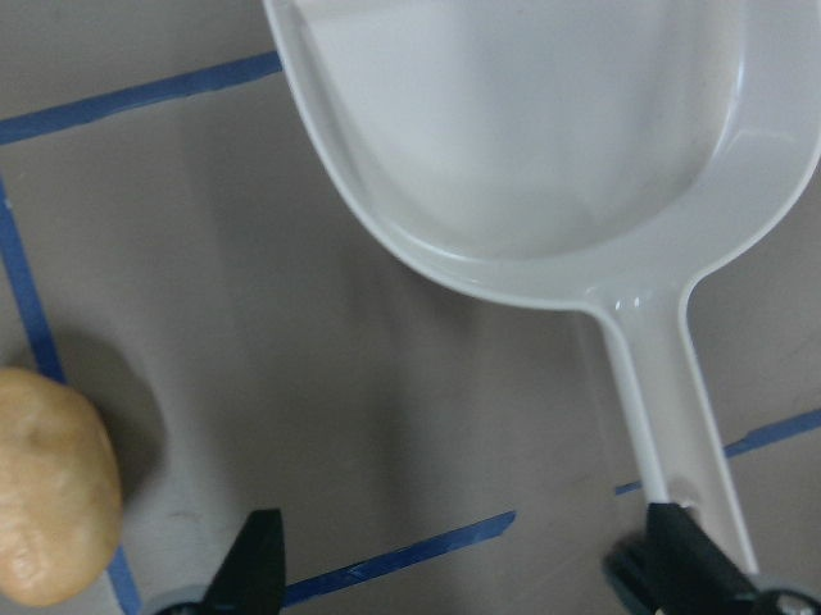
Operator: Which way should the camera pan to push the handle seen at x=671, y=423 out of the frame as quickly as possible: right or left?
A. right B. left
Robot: B
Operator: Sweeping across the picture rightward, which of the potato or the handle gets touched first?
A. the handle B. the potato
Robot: B
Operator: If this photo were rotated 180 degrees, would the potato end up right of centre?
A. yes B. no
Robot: A
